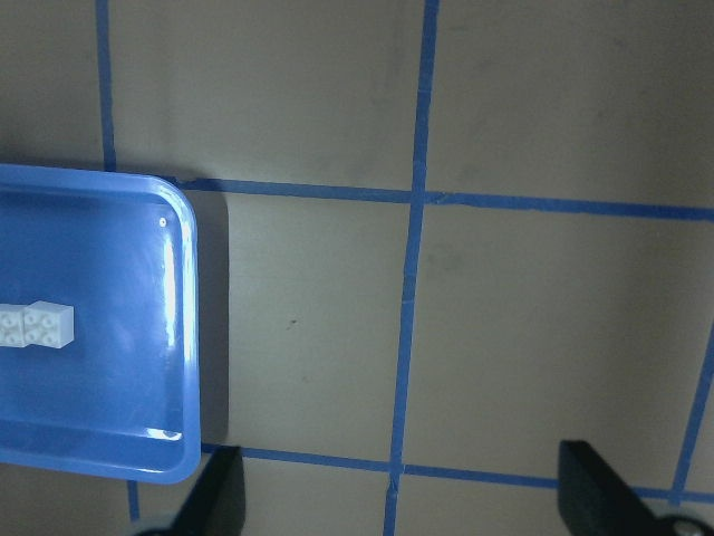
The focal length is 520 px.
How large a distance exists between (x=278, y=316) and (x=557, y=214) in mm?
234

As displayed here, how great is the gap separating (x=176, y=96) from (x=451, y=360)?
29.9 cm

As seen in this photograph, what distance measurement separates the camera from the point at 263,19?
0.37 meters

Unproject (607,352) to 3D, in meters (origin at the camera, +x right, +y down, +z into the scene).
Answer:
(0.197, 0.067, 0.412)

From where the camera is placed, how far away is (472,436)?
17.44 inches

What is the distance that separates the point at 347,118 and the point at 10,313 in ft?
1.06

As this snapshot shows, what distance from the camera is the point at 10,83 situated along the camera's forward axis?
0.40m

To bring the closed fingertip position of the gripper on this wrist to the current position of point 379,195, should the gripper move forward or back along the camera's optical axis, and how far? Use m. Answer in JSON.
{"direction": "forward", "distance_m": 0.238}

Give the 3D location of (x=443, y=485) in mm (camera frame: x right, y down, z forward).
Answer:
(74, 192, 458)

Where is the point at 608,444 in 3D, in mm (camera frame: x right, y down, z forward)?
(208, 148, 432)

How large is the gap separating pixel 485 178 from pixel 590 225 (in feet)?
0.28

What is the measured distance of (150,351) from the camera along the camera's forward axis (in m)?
0.45

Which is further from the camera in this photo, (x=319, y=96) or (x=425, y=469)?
(x=425, y=469)

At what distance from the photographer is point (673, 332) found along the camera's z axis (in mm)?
402

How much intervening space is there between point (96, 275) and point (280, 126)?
0.20m

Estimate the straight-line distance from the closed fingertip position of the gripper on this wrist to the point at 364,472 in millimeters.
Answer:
328

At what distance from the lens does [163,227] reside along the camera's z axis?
42.0 cm

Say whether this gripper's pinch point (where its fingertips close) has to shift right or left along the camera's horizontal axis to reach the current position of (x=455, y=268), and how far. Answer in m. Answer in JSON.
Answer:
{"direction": "right", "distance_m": 0.064}

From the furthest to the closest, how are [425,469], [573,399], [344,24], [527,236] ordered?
[425,469]
[573,399]
[527,236]
[344,24]

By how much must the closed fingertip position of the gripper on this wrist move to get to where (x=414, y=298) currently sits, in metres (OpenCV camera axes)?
(0.032, -0.033, 0.256)

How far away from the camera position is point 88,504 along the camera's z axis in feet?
1.66

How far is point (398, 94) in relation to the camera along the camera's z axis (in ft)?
1.24

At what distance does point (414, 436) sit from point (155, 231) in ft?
0.91

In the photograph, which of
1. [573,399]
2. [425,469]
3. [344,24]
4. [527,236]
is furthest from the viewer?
[425,469]

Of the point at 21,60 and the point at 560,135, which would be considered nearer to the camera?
the point at 560,135

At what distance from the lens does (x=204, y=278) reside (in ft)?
1.41

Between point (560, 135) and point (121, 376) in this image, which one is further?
point (121, 376)
